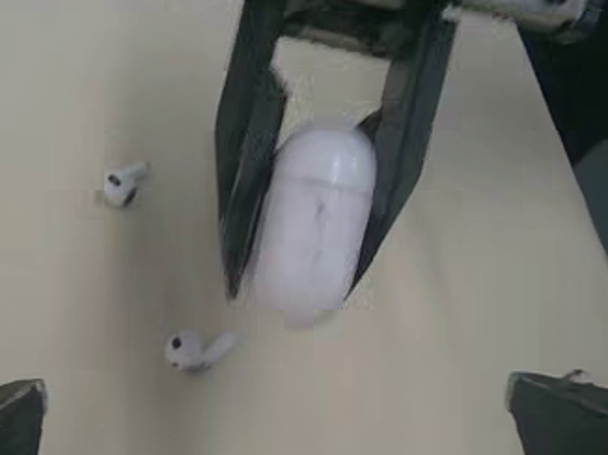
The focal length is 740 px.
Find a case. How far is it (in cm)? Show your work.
Pixel: (314, 219)
Endpoints: (264, 209), (363, 234)
Size in the image = sqrt((363 - 264)^2 + (234 - 209)^2) = 102 px
Physical size ≈ 2.1 cm
Distance = focal length * physical size / size in the image = 740 * 2.1 / 102 = 15.2 cm
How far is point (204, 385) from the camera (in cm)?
25.8
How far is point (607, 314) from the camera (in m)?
0.300
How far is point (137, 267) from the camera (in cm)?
28.1
